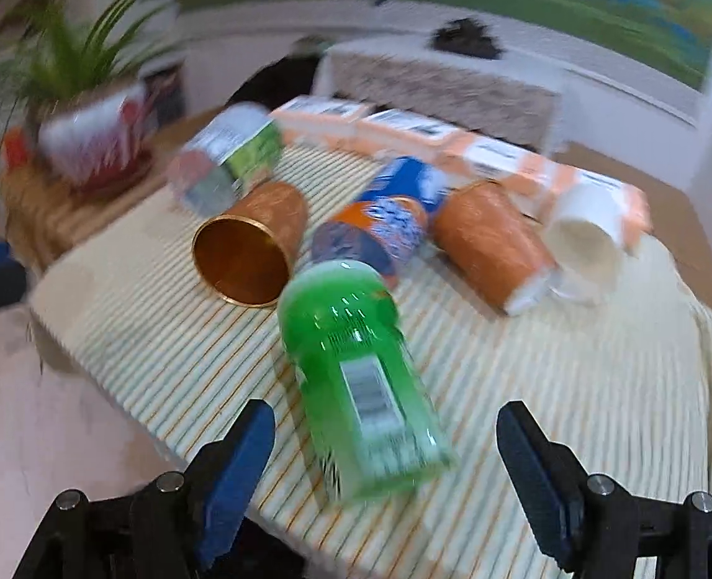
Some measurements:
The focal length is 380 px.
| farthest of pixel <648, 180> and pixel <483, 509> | pixel <648, 180> |
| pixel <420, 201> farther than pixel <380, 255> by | 3.7 cm |
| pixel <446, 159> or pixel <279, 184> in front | pixel <279, 184> |
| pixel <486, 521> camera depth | 16.8 cm |
